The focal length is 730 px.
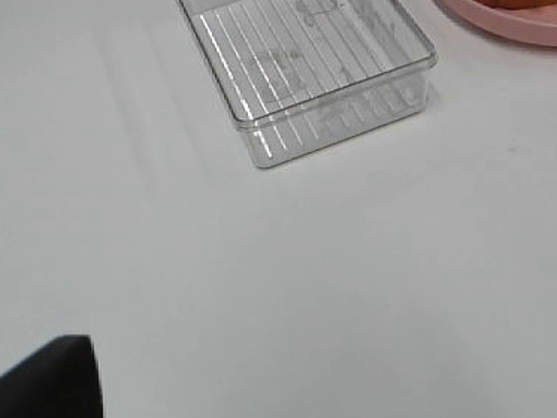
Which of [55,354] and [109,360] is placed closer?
[55,354]

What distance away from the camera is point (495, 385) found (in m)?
0.364

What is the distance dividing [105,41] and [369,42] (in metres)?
0.200

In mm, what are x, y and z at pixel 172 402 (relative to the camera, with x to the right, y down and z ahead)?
(-53, 98, 385)

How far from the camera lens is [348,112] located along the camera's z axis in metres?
0.460

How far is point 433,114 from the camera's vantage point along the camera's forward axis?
0.479m

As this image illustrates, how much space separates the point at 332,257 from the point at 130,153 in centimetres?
16.1

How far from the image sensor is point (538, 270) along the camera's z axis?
39.8cm

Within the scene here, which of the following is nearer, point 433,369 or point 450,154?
point 433,369

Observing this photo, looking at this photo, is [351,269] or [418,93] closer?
[351,269]

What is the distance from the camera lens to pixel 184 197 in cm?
46.6

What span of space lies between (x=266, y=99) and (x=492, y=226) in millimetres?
181

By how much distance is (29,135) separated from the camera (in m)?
0.518

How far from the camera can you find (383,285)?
1.335 ft

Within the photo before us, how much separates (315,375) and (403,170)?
144 mm

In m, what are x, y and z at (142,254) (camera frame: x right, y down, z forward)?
(-0.080, 0.027, 0.444)

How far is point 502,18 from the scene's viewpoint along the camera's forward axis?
1.611ft

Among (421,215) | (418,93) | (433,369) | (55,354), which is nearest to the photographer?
(55,354)

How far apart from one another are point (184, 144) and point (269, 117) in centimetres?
8.5

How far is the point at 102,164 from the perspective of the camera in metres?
0.492

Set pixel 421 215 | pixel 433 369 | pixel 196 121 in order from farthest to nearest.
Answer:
1. pixel 196 121
2. pixel 421 215
3. pixel 433 369

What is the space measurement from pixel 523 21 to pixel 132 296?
0.308 metres

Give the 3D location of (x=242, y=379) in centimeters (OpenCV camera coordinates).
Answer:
(-1.8, 8.8, 38.6)
